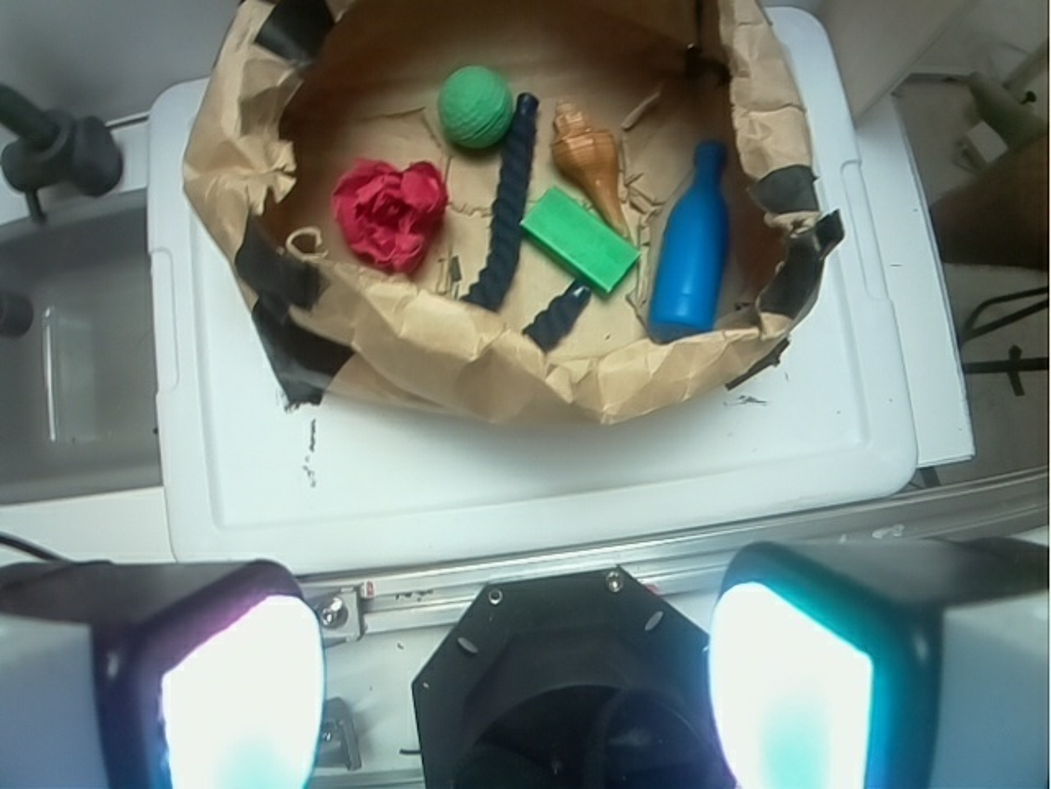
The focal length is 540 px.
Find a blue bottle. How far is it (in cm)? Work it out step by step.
Position in the image: (690, 255)
Edges: (663, 235), (726, 247)
Apparent size = √((726 - 663)² + (247 - 235)²) = 64 px
Actual size ≈ 3.3 cm
Distance from the camera = focal length × actual size / apparent size = 540 × 3.3 / 64 = 27.8 cm
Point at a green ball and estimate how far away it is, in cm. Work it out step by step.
Position in the image: (477, 107)
Edges: (476, 66), (476, 150)
Apparent size = 150 - 66 = 84 px
Actual size ≈ 4.2 cm
Distance from the camera = focal length × actual size / apparent size = 540 × 4.2 / 84 = 27.0 cm
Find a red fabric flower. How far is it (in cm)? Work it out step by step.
Position in the image: (388, 209)
Edges: (333, 216), (441, 219)
Apparent size = √((441 - 333)² + (219 - 216)²) = 108 px
Actual size ≈ 5.8 cm
Distance from the camera = focal length × actual size / apparent size = 540 × 5.8 / 108 = 29.0 cm
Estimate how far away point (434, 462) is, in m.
0.298
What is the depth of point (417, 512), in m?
0.296
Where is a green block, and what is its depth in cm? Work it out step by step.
Position in the image: (578, 237)
Edges: (536, 204), (626, 276)
Apparent size = √((626 - 536)² + (276 - 204)²) = 115 px
Actual size ≈ 6.2 cm
Distance from the camera = focal length × actual size / apparent size = 540 × 6.2 / 115 = 29.1 cm
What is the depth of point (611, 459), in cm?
29.6
